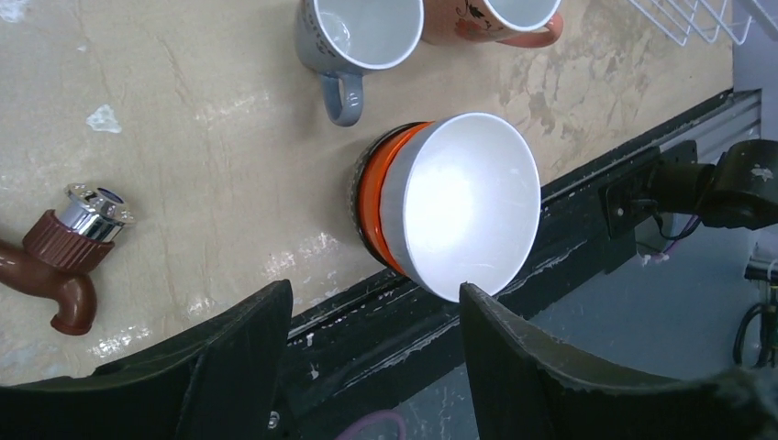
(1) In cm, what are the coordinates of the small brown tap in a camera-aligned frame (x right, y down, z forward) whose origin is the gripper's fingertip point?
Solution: (-17.2, -1.4, 6.7)
